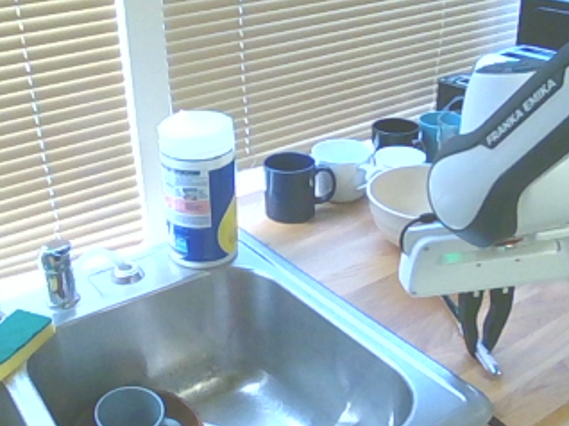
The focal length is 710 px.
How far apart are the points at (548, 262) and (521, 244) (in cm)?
4.0
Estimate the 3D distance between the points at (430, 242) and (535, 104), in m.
0.262
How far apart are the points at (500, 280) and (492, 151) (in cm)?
26.9
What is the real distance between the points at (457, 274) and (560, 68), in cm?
32.9
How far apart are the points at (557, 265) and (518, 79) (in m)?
0.239
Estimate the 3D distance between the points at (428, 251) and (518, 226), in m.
0.167
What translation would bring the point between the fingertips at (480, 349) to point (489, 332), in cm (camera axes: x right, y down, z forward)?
0.3, -2.6, -2.1
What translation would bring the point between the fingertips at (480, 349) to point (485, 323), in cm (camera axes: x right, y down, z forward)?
0.1, -3.5, -1.3
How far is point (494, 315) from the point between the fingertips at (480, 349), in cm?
5.8
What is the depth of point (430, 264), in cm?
76.3
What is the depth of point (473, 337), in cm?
81.7
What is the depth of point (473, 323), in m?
0.808
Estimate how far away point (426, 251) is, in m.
0.755
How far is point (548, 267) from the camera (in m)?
0.777
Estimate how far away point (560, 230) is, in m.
0.742
